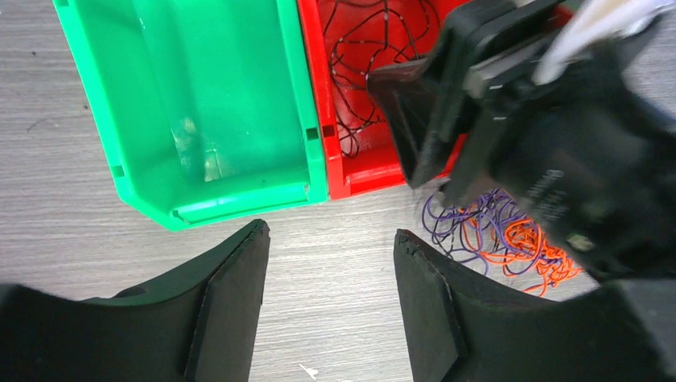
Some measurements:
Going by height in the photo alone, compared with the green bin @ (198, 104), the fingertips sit lower.
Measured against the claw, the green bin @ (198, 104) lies left.
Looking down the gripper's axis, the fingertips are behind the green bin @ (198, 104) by 13.8 centimetres.
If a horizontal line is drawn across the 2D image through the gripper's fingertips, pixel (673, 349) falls below it.
